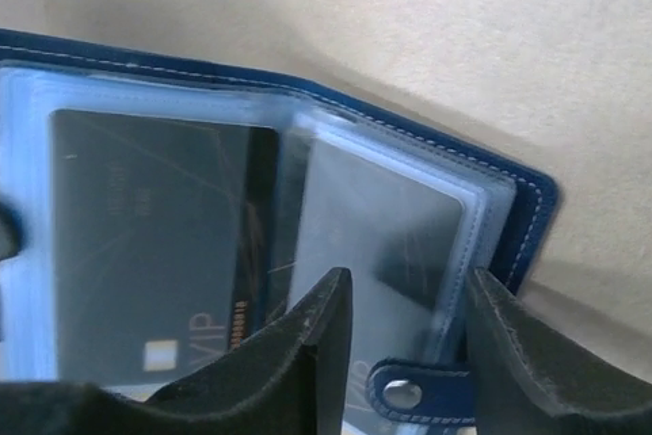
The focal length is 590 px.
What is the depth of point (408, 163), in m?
0.151
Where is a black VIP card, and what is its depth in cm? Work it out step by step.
Location: (164, 180)
Edge pixels: (54, 244), (266, 264)
Span in the image = sqrt((266 - 54)^2 + (264 - 244)^2) = 213 px
True span ≈ 5.5 cm
Distance from the camera = focal length * true span / span in the image = 590 * 5.5 / 213 = 15.2 cm
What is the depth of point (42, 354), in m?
0.157
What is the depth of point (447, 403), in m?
0.155
